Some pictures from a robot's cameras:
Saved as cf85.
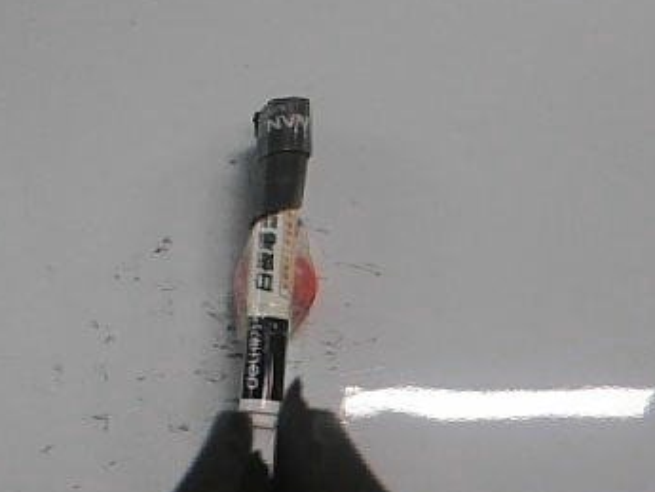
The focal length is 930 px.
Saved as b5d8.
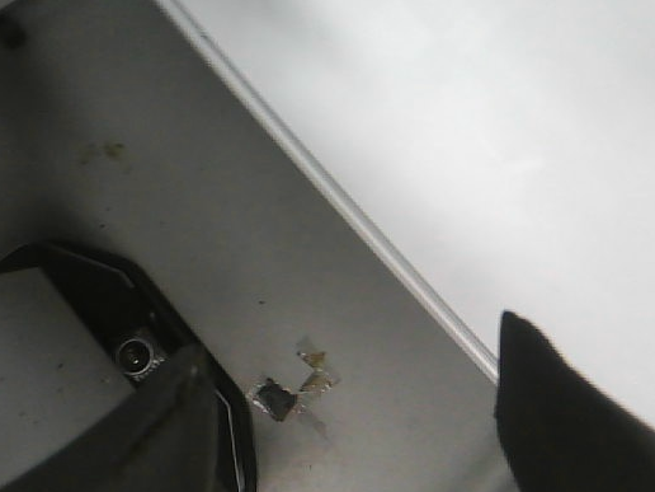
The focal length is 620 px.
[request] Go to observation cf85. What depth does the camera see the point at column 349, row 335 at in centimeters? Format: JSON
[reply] {"estimate_cm": 32.8}
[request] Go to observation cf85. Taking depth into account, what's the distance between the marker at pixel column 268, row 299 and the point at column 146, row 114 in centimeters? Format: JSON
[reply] {"estimate_cm": 9.0}
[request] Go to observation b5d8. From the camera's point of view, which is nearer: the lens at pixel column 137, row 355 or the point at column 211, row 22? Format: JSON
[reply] {"estimate": "point at column 211, row 22"}
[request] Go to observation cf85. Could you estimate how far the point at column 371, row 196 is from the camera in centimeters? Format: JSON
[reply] {"estimate_cm": 34.0}
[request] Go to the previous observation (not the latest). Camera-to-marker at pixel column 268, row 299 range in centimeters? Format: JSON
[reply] {"estimate_cm": 30.3}
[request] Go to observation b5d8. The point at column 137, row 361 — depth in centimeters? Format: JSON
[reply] {"estimate_cm": 85.5}
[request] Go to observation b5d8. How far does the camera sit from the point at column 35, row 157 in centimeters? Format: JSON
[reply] {"estimate_cm": 107.8}
